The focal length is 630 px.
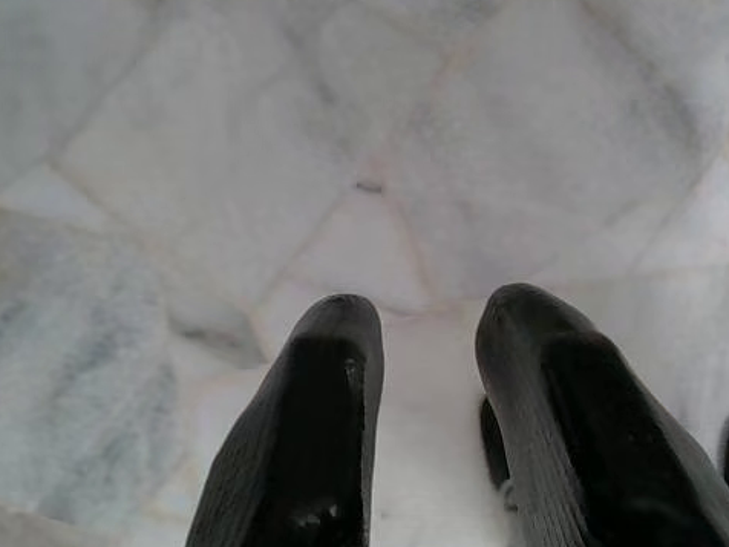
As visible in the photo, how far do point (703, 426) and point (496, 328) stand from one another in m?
0.666

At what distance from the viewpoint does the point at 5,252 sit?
76.6cm

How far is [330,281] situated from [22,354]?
36.6 centimetres

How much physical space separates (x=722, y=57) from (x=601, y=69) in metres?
0.147

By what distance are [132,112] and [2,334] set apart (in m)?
0.309

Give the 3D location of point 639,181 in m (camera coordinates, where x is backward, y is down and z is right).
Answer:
(-0.695, -0.104, 0.313)

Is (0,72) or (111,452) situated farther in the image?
(0,72)

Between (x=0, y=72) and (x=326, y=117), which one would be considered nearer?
(x=326, y=117)

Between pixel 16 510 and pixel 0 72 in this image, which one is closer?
pixel 16 510

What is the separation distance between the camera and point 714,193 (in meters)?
0.686

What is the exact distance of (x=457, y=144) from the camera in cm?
72.0

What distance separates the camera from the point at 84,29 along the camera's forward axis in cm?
84.2

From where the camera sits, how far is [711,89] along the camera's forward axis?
28.03 inches

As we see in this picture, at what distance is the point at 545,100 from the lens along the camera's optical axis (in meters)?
0.721

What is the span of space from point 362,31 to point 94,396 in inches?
20.87

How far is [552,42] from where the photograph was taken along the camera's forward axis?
734 mm

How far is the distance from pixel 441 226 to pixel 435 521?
1.051 ft

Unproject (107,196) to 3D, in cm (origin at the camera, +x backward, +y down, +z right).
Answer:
(-76.5, -9.3, -31.0)

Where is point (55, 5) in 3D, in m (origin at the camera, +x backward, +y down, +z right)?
(-0.853, -0.363, -0.417)

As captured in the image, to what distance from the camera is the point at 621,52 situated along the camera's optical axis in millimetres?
727

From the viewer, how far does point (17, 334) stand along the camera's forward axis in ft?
2.411
